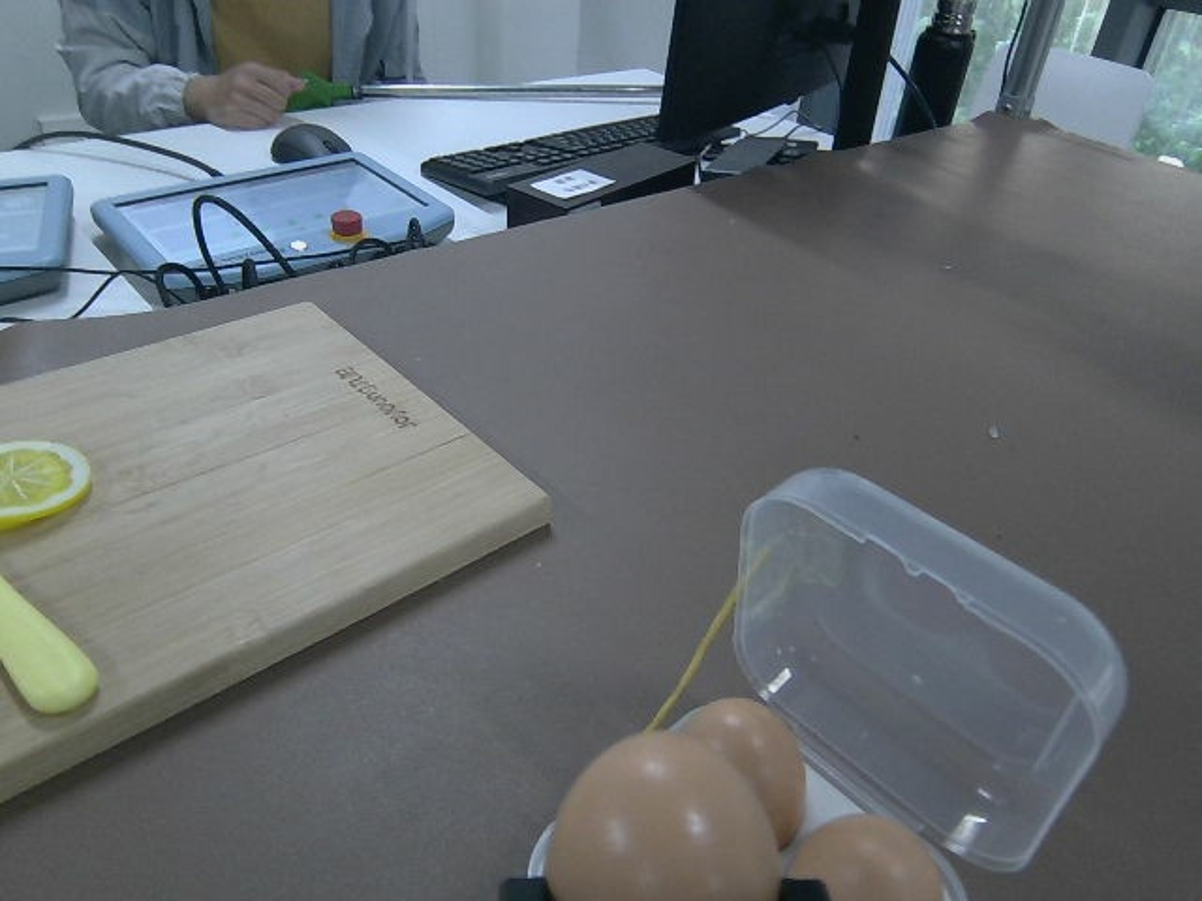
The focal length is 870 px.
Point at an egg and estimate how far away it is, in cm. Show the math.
Position in the image: (658, 824)
Edges: (558, 816), (765, 816)
Apparent span = 765 - 558 = 207 px
Real span ~ 3.6 cm
Depth = focal length * real span / apparent span = 870 * 3.6 / 207 = 15.1 cm
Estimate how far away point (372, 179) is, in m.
0.966
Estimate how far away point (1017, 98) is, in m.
1.102
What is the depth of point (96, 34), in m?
1.195
